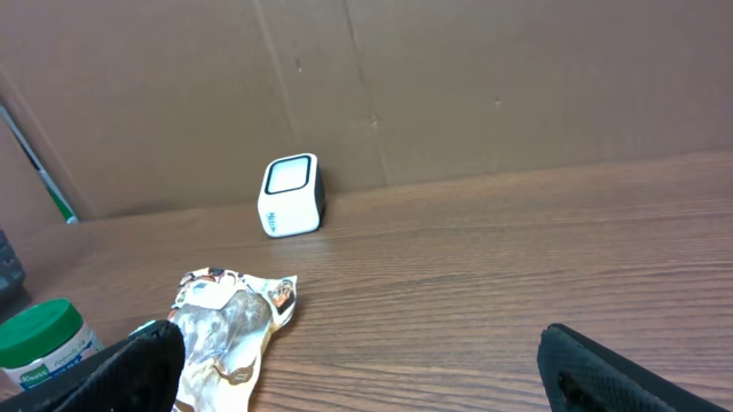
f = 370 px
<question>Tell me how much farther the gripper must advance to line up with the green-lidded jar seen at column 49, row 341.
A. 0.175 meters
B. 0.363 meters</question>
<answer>A</answer>
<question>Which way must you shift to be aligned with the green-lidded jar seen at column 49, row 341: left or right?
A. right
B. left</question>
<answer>B</answer>
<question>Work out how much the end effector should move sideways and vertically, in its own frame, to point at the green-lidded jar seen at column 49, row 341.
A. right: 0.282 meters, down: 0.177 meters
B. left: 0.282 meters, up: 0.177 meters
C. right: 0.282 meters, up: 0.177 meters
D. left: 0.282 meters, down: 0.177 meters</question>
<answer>D</answer>
